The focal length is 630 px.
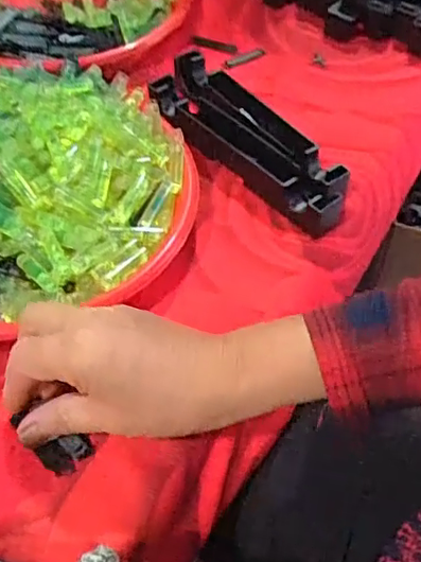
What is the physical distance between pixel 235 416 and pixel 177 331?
5.8 centimetres

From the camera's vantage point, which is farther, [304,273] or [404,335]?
[304,273]

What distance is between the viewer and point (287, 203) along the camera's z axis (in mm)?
468

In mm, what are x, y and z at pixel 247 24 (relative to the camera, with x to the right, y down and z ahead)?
(37, -243, 635)

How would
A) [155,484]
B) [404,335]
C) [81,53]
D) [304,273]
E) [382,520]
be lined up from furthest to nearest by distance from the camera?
[81,53] > [304,273] > [382,520] > [155,484] > [404,335]

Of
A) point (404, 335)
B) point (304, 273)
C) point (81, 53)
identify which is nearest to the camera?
point (404, 335)

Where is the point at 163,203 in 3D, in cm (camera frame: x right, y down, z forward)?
(-3.2, -5.3, 45.2)

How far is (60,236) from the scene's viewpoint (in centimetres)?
42.1

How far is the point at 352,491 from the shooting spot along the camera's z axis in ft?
1.337

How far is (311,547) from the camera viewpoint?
0.392 m

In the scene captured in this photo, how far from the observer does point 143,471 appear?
0.357 meters

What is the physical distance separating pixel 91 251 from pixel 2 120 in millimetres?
122

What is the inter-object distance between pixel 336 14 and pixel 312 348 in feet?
1.399

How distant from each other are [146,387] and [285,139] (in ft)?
0.819

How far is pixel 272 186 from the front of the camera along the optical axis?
472 mm

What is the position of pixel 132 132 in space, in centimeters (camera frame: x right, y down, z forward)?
(-5.7, -10.7, 48.0)

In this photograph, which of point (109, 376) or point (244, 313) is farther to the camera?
point (244, 313)

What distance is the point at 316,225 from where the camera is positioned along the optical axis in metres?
0.472

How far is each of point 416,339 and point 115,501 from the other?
0.613 ft

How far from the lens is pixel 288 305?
43.6 centimetres

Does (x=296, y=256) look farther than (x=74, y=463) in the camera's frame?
Yes

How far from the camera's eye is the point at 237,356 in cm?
33.0

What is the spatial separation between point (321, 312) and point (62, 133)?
0.775 ft
